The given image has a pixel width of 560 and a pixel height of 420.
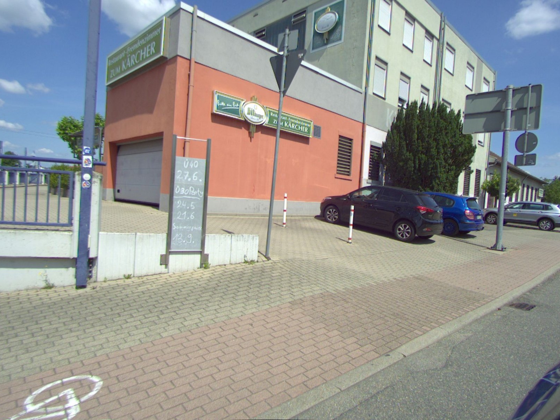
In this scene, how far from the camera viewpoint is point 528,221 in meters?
21.9

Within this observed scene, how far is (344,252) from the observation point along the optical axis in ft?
25.0

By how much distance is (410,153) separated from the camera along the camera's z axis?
14.7 m

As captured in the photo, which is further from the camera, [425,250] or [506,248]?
[506,248]

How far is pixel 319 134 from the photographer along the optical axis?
519 inches

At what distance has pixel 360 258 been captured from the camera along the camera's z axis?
7.25 meters

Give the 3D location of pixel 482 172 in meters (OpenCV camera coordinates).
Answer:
(15.66, -2.80, 27.18)

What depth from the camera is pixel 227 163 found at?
33.7 feet

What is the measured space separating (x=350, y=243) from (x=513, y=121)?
6.54 m

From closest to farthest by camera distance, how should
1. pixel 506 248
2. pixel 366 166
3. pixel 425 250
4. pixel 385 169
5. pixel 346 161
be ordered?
1. pixel 425 250
2. pixel 506 248
3. pixel 346 161
4. pixel 366 166
5. pixel 385 169

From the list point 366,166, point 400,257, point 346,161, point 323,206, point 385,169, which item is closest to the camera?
point 400,257

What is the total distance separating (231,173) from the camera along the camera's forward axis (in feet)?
34.1

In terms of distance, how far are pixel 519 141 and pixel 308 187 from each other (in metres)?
6.64

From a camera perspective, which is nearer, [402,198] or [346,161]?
[402,198]

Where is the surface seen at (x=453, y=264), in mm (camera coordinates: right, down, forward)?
(3799, 1157, 7719)

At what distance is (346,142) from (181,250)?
34.5 ft

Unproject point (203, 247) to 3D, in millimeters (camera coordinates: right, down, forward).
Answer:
(-1198, 567, 5454)

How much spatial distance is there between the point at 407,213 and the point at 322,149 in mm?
4463

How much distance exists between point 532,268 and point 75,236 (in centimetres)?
911

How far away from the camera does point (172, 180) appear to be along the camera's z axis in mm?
5247

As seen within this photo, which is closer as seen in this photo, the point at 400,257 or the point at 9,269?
the point at 9,269

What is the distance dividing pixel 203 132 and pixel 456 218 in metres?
8.98

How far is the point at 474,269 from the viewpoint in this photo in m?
7.46
